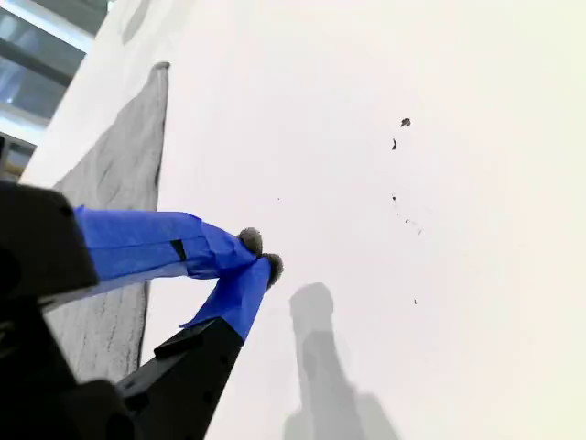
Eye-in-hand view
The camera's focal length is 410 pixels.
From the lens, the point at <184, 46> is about 35.9 cm away.
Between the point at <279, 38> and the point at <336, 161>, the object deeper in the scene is the point at <279, 38>.
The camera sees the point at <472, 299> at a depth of 11.7 cm.
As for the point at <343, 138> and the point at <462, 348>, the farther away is the point at <343, 138>.
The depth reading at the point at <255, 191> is 20.9 cm.
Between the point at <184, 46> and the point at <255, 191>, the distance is 21.6 cm.
